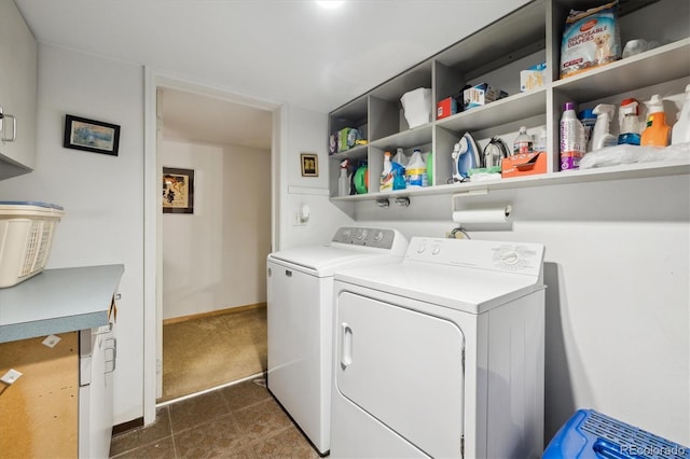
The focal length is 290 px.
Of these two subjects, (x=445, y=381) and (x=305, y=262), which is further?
(x=305, y=262)

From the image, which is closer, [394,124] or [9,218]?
[9,218]

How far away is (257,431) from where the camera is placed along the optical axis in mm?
1754

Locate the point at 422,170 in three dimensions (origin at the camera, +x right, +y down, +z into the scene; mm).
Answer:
(482, -367, 1825)

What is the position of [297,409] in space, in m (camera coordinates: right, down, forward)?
(-0.29, 1.08, 1.75)

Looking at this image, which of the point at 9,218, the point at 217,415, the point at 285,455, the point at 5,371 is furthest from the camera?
the point at 217,415

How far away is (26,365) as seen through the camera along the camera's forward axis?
0.82 metres

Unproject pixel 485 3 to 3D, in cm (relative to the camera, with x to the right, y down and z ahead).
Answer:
(61, -97, 126)

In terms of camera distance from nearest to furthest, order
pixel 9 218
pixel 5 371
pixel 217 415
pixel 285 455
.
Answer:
pixel 5 371 → pixel 9 218 → pixel 285 455 → pixel 217 415

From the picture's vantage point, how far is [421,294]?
1065mm

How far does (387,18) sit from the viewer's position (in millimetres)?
1354

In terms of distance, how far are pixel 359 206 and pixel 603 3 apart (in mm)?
1864

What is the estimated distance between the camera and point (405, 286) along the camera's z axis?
1.15 m

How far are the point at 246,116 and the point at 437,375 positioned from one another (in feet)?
8.89

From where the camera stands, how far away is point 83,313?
2.70 ft

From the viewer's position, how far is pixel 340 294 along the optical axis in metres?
1.47

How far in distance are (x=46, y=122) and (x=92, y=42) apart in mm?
486

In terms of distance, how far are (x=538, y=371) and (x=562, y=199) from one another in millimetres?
793

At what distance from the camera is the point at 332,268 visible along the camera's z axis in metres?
1.55

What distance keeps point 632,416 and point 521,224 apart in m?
0.90

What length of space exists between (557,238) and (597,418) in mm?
741

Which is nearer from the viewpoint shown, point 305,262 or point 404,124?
point 305,262

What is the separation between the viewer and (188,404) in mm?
2006
